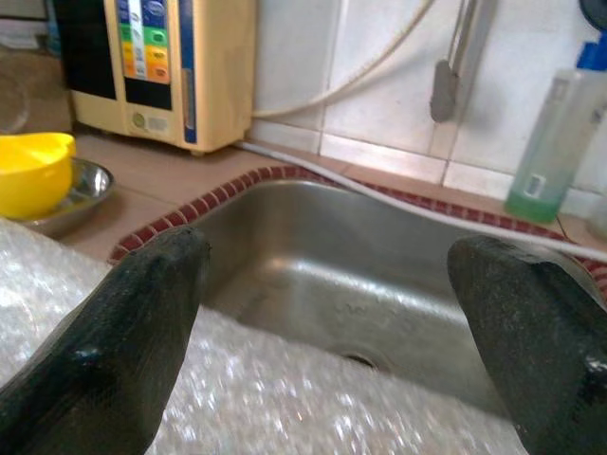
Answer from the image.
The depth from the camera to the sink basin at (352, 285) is 21.6 in.
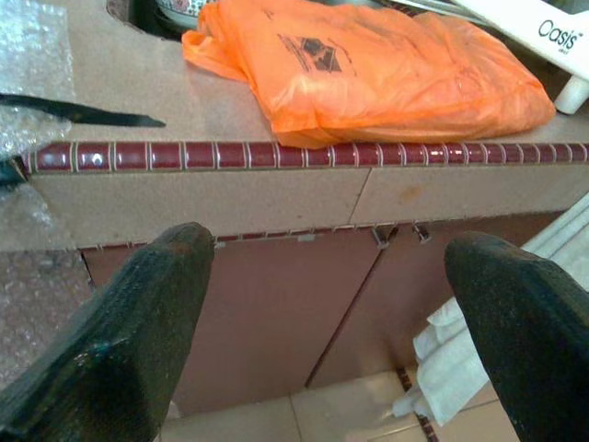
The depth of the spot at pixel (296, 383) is 32.9 in.
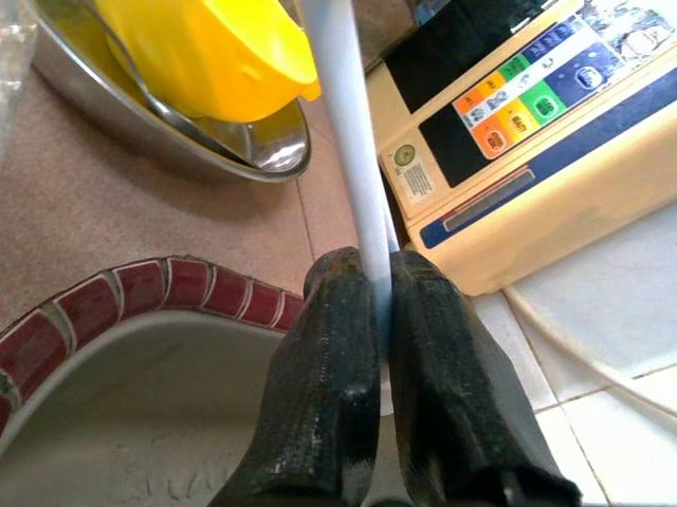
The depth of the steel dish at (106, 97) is 5.5 in.
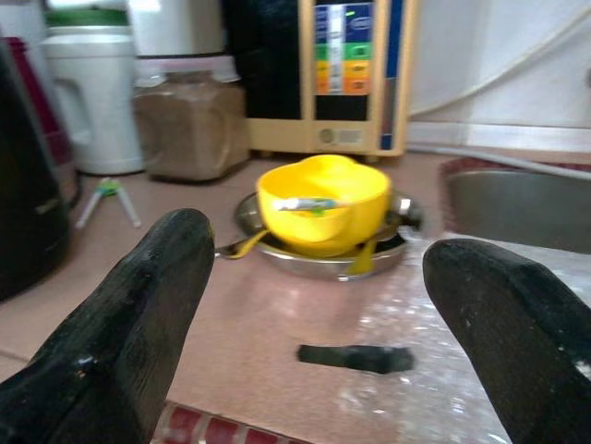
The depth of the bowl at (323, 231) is 10.0 in.
